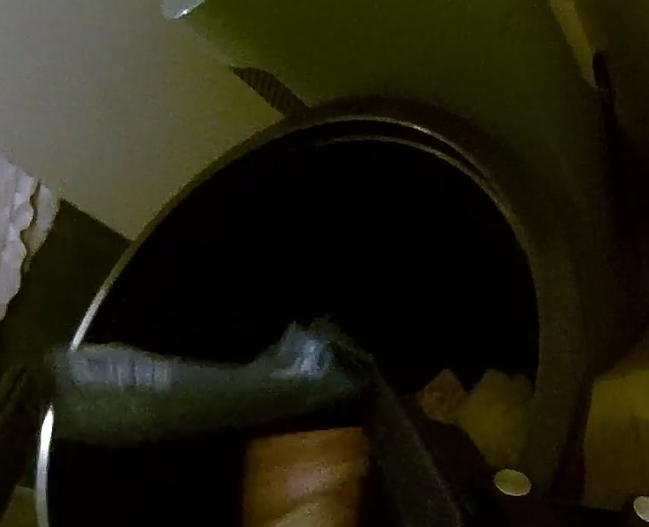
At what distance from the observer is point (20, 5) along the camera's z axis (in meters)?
0.363

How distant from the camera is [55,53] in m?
0.409

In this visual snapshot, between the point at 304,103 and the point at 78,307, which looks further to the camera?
the point at 78,307

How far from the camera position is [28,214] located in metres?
0.812

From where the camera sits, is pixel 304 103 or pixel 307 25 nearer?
pixel 307 25

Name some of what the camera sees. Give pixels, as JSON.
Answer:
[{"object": "pink carton", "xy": [301, 512]}, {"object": "blue-grey packet", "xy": [192, 388]}]

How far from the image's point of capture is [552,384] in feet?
0.427

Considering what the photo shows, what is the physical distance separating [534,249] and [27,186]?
0.934 meters

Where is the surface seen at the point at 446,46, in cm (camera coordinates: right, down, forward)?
(6.6, -10.6, 24.6)

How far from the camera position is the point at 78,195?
0.555 meters

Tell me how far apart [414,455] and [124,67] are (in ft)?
1.476

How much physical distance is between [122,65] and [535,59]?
35.3cm

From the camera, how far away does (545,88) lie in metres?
0.285

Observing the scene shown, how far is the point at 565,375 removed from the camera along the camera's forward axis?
0.130m

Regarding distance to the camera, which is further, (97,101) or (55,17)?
(97,101)

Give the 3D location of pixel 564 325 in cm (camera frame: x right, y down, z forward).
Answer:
(6.8, 1.7, 13.7)

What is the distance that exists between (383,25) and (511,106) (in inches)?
3.78

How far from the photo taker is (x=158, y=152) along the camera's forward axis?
1.710 feet
